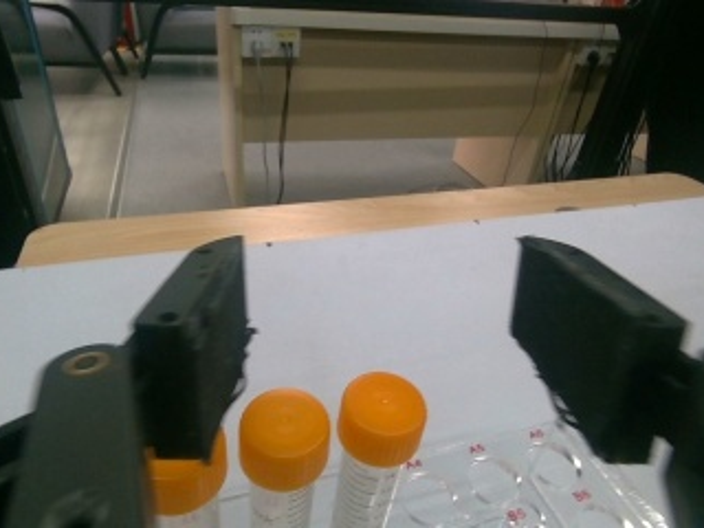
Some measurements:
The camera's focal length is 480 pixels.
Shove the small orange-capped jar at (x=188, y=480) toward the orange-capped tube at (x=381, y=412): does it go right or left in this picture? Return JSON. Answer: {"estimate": "right"}
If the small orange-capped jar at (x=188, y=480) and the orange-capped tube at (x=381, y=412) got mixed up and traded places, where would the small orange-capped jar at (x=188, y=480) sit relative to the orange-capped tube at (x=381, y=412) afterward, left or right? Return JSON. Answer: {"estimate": "right"}
